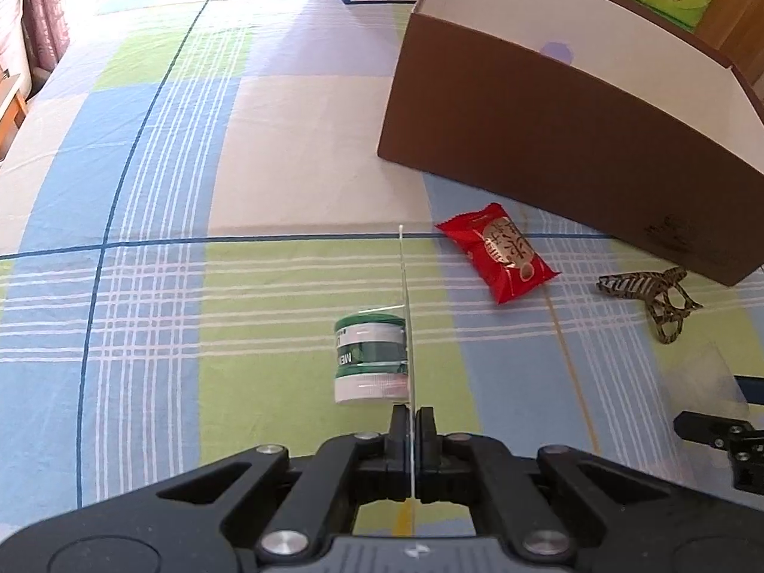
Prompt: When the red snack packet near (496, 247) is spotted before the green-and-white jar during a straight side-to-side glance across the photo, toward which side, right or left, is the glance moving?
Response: left

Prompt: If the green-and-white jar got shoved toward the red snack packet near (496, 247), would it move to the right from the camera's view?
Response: yes

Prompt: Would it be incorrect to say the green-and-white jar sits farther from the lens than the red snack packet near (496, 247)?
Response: yes

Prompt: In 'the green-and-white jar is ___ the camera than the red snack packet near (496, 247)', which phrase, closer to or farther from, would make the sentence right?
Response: closer to

